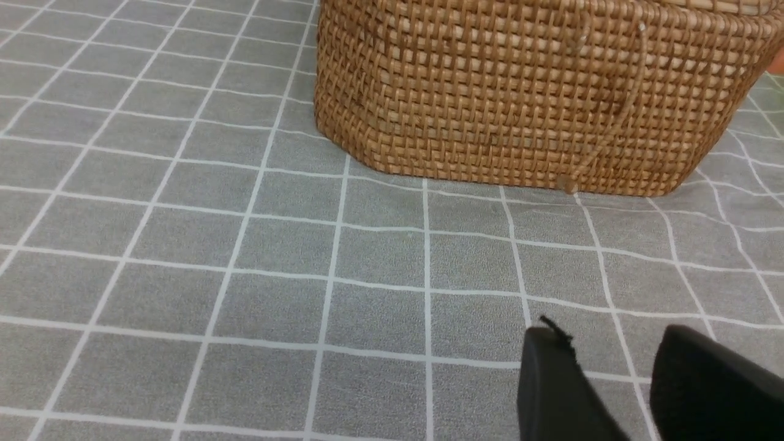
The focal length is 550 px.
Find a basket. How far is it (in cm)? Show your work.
Position in the image: (527, 104)
Edge pixels: (313, 98), (743, 98)
Size in pixels = 743 - 313 = 430 px
Actual size: about 24.9 cm
Depth = focal length * actual size / size in pixels = 550 * 24.9 / 430 = 31.8 cm
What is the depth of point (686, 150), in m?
0.329
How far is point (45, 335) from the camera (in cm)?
22.5
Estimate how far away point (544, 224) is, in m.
0.319
